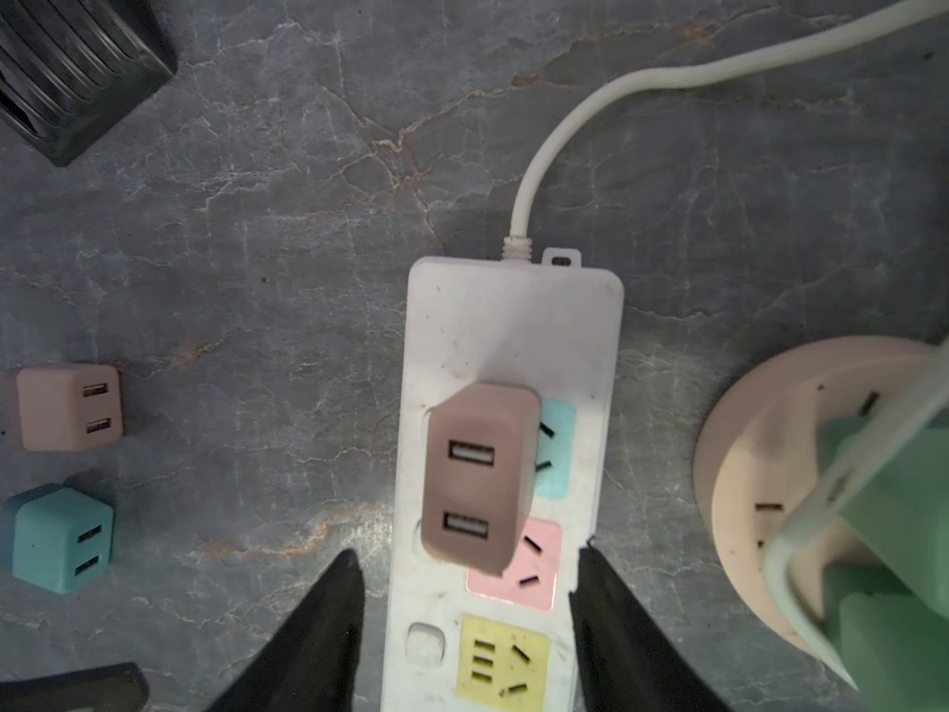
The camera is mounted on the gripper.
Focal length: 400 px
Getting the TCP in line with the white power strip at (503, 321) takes 1.4 cm right and 3.1 cm up.
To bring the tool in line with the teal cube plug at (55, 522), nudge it left.
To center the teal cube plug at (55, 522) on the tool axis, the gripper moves 21.8 cm left and 8.3 cm down.
